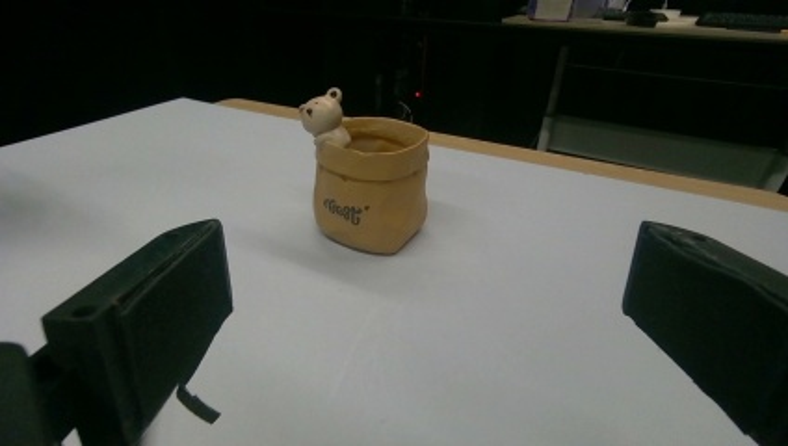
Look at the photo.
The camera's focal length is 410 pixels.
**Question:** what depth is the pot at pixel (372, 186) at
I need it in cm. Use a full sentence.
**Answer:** Relative to the camera, the pot at pixel (372, 186) sits at a depth of 25.6 cm.

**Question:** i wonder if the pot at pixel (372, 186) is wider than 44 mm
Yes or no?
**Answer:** yes

